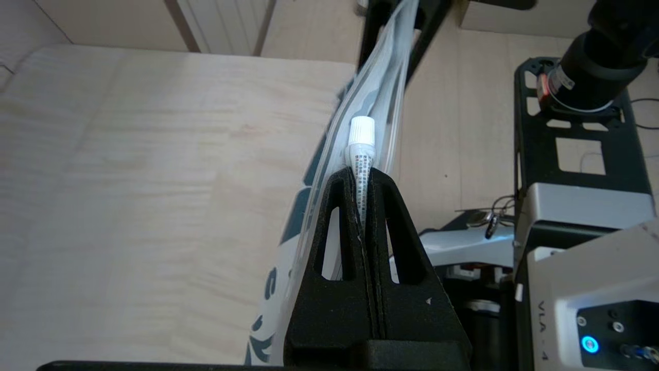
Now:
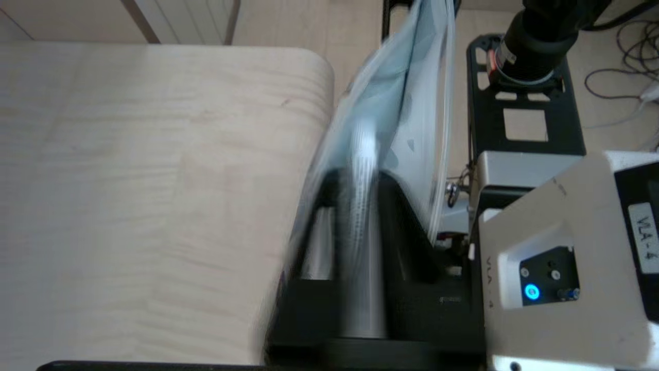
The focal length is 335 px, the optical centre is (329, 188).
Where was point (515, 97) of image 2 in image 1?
[568, 125]
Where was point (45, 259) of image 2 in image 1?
[63, 281]
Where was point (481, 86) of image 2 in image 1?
[530, 112]
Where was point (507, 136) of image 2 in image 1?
[561, 167]
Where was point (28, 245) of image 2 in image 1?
[46, 263]
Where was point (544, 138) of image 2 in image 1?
[602, 171]
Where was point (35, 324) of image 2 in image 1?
[46, 355]
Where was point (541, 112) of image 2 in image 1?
[598, 143]
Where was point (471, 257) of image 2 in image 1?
[518, 299]
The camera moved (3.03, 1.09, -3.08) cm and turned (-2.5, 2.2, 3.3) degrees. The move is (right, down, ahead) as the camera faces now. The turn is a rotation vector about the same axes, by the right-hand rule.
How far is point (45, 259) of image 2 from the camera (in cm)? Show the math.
Same point in image 1: (63, 281)
Lens distortion: small
Corrected for the turn = (63, 281) rotated by (2.5, -2.2, -3.3) degrees = (50, 284)
Shift in y = 284 - 259 = 25 px
Pixels from centre = 284 - 188 = 96 px
Depth = (focal length * move down - pixels from centre * move ahead) / shift = (335 * 1.09 - 96 * (-3.08)) / 25 = (365.15 - (-295.68)) / 25 = 660.83 / 25 = 26.4 cm
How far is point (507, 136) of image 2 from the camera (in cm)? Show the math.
Same point in image 1: (561, 167)
Lens distortion: small
Corrected for the turn = (561, 167) rotated by (2.5, -2.2, -3.3) degrees = (541, 140)
Shift in x = 541 - 507 = 34 px
Pixels from centre = 541 - 329 = 212 px
Depth = (focal length * move right - pixels from centre * move ahead) / shift = (335 * 3.03 - 212 * (-3.08)) / 34 = (1015.05 - (-652.96)) / 34 = 1668.01 / 34 = 49.1 cm
